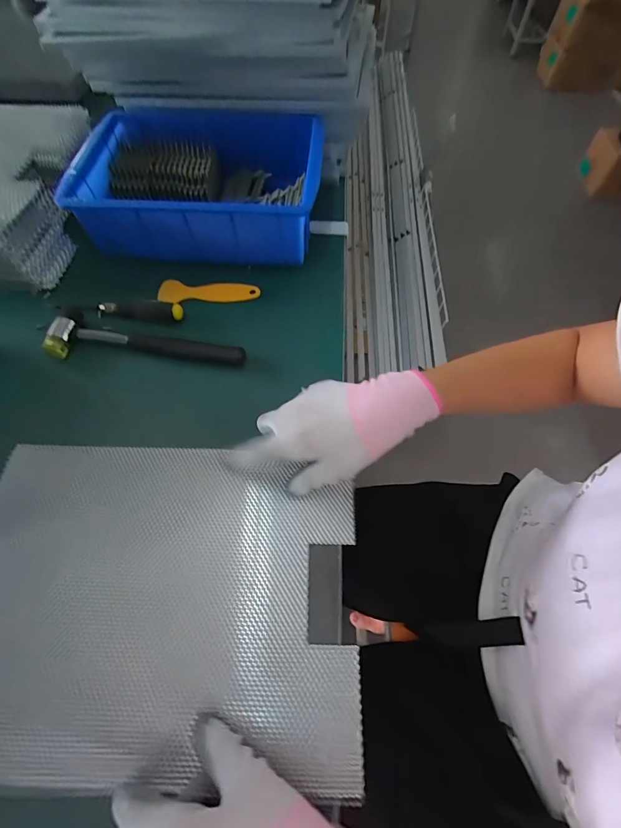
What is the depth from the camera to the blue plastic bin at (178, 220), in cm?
50.2
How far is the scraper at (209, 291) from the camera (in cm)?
46.2
